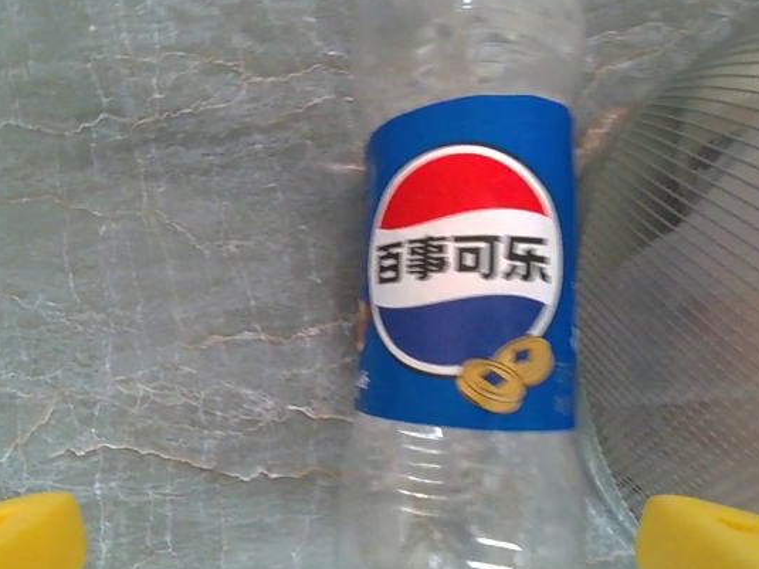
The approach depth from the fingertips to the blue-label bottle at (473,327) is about 4cm.
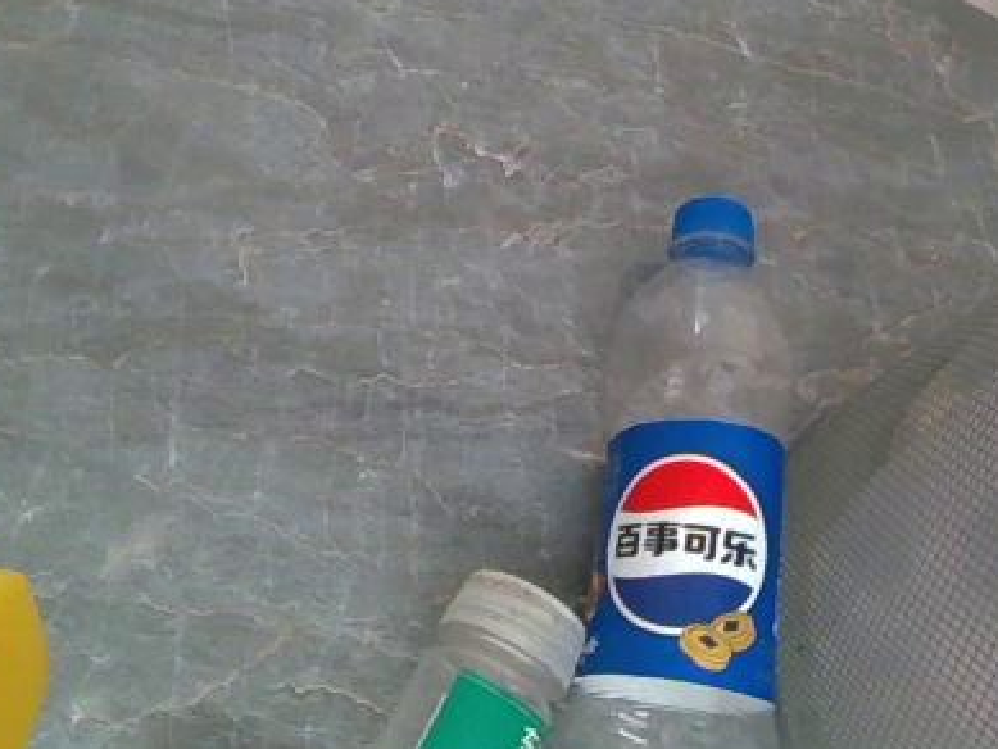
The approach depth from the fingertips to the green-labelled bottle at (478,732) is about 11cm.
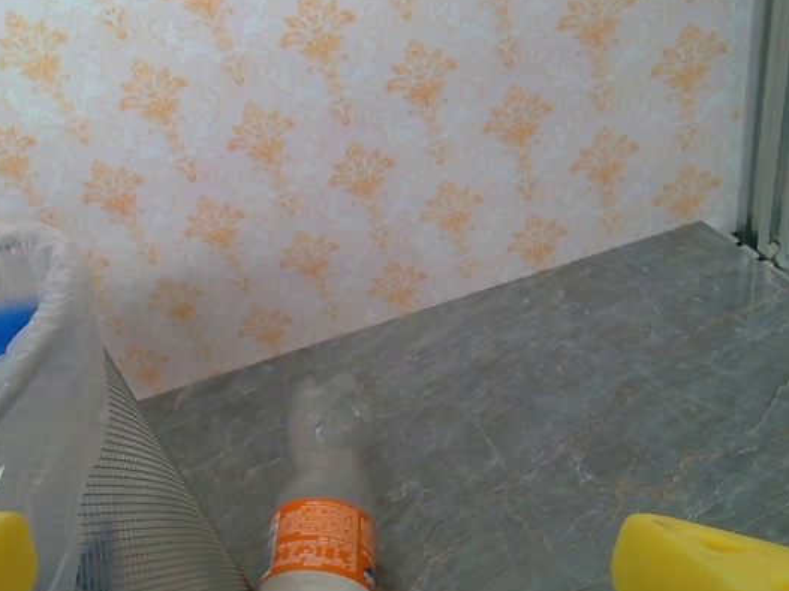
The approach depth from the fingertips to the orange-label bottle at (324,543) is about 18cm.
